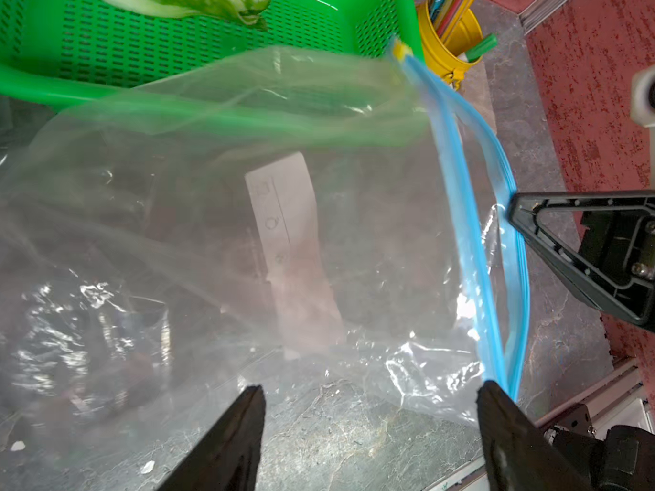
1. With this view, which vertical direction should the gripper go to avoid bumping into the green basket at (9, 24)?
Down.
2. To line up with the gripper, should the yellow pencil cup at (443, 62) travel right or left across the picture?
Left.
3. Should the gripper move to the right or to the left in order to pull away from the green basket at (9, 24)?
Right.
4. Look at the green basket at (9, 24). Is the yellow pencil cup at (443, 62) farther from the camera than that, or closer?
Farther.
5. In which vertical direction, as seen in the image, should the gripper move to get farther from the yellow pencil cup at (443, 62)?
Down.
